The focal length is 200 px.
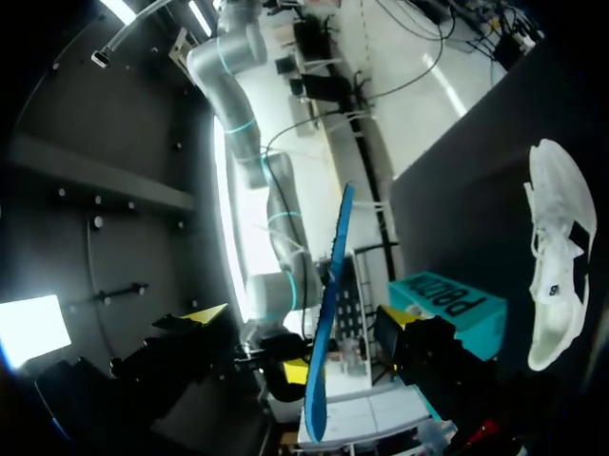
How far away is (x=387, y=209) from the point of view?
295.6 cm

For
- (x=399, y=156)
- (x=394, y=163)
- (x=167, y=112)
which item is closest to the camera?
(x=399, y=156)

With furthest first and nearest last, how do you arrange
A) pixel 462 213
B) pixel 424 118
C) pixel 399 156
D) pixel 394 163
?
pixel 394 163 → pixel 399 156 → pixel 424 118 → pixel 462 213

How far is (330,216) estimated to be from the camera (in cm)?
314.6

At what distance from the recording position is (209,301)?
3041mm

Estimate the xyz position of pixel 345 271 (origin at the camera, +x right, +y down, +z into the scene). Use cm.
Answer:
(57.9, 53.8, 276.1)

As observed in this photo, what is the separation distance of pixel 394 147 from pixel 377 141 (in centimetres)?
53.4

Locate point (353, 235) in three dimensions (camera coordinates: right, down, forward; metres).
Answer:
(0.780, 0.032, 3.162)

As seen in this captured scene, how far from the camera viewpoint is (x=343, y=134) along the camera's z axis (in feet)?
10.760

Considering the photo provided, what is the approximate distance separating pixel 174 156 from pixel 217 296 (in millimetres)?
2593

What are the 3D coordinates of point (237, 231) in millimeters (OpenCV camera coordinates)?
(-1130, -30, 3249)

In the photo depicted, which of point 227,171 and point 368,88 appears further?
point 227,171

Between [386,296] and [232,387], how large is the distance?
130.76 inches

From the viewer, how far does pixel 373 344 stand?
2974mm

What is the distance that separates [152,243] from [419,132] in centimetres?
337.1

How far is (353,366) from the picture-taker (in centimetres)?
285.5

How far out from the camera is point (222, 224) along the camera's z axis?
283.3 centimetres

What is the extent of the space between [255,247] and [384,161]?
2399 millimetres

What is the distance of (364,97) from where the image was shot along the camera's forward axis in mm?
2351

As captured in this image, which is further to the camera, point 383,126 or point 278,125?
point 278,125

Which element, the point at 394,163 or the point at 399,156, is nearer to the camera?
the point at 399,156

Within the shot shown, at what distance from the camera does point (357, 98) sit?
90.36 inches

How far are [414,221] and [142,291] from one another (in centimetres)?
248.8
